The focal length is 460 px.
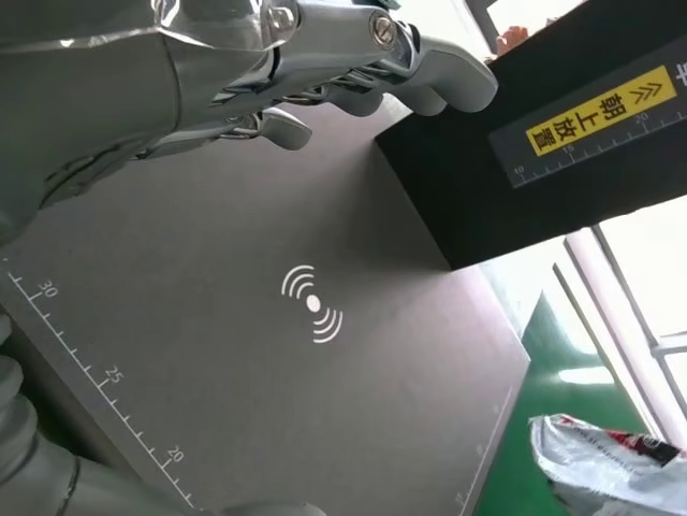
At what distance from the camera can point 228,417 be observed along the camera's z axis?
0.23 m

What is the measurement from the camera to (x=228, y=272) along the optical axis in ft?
0.84

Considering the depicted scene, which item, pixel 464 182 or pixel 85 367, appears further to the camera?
pixel 464 182

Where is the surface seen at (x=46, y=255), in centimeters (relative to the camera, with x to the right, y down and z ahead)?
(-12.4, -0.1, 19.2)

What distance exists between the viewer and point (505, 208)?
35.3cm

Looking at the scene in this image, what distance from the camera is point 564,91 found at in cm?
29.5

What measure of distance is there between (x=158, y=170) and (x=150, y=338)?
0.296 ft

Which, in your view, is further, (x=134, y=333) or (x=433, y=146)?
(x=433, y=146)

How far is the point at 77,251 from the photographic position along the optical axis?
20.2cm

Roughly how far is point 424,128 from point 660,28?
0.16 m

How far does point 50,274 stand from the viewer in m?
0.19

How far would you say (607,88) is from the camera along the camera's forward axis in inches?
11.03

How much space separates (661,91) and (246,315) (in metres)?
0.27

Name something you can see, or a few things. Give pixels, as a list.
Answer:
- package (661, 473)

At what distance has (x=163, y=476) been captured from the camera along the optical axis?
0.644 feet

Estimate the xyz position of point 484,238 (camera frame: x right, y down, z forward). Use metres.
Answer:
(0.114, -0.016, 0.375)

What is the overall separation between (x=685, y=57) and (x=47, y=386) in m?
0.35
